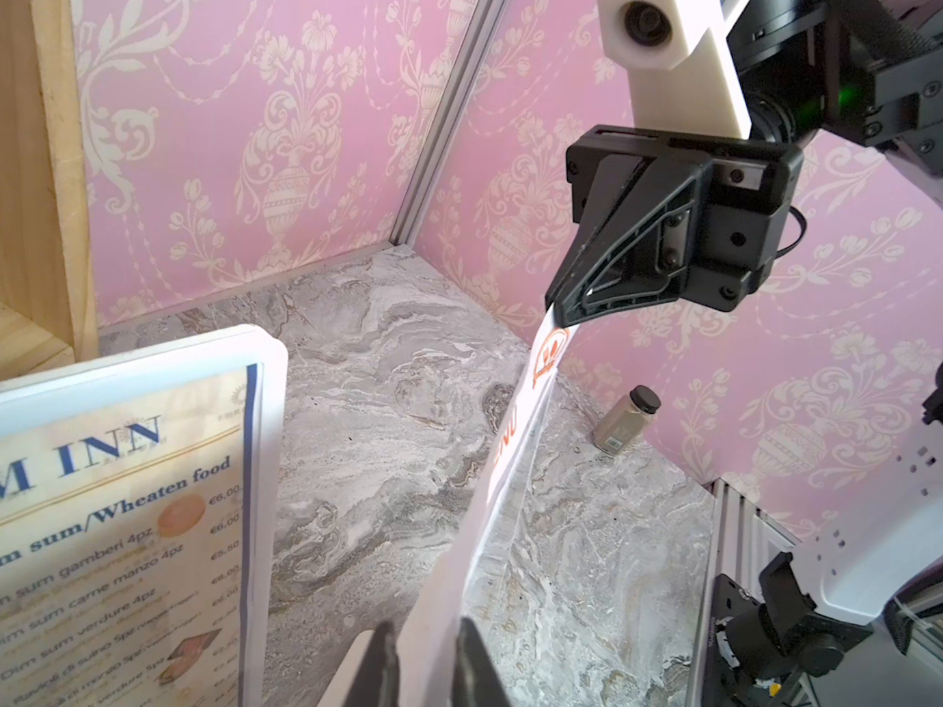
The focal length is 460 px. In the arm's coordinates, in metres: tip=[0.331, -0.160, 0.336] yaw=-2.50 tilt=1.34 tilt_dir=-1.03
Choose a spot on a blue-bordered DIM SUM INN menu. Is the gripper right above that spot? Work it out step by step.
Blue-bordered DIM SUM INN menu: pixel (22, 546)
Spot straight below the gripper: below the picture
Error right in the picture ≈ -0.105 m
Error up in the picture ≈ 0.036 m
Picture right, in the arm's axes = (cos(yaw), sin(yaw)) = (cos(-2.50), sin(-2.50)) = (-0.801, -0.598)
Picture up, in the arm's axes = (-sin(yaw), cos(yaw)) = (0.598, -0.801)
Move = error right × picture right + error up × picture up = -0.105 × (-0.801, -0.598) + 0.036 × (0.598, -0.801) = (0.106, 0.034) m
Goal = tip + move = (0.331, -0.160) + (0.106, 0.034) = (0.437, -0.126) m
Distance to move = √(0.106² + 0.034²) = 0.111 m
Lined up (within 0.02 m)? 0.111 ≥ 0.02, so no
